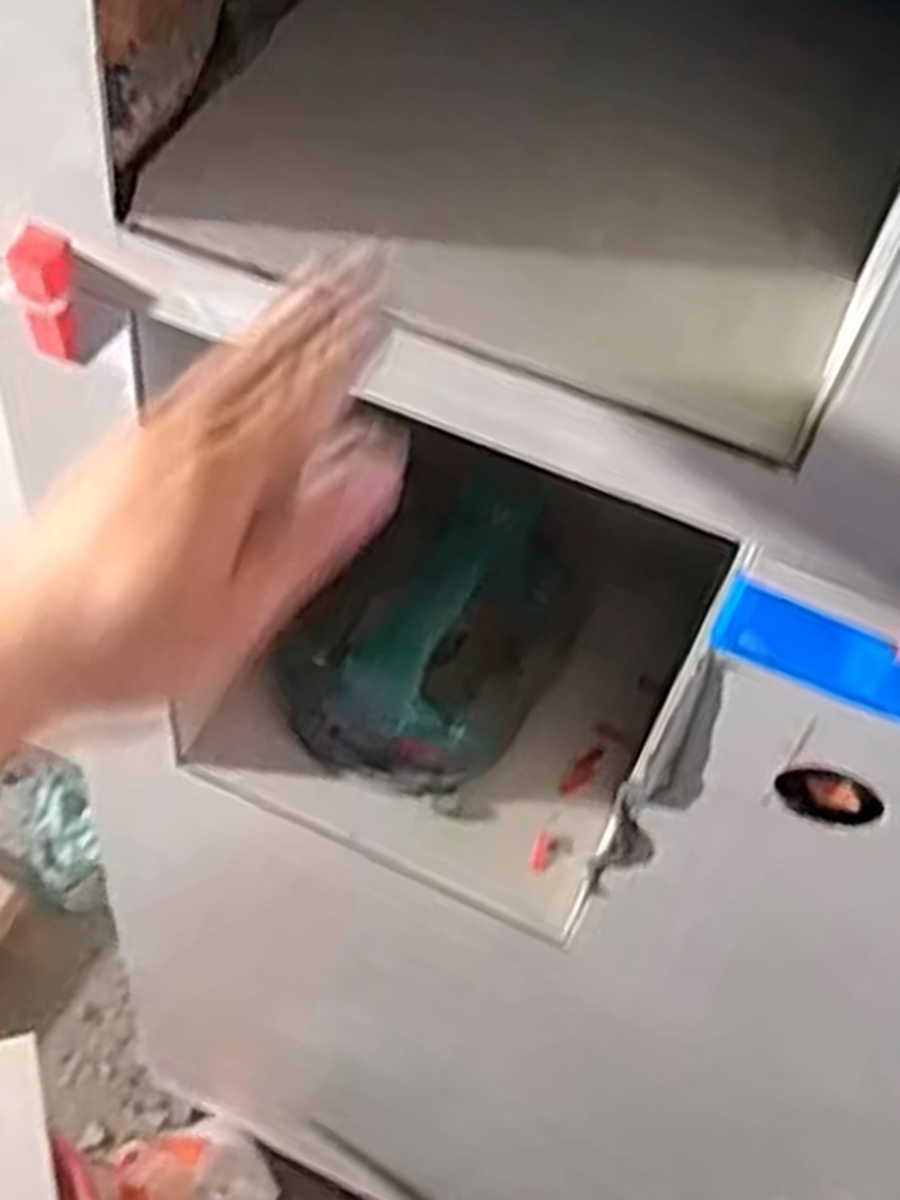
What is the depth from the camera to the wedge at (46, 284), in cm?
54.8
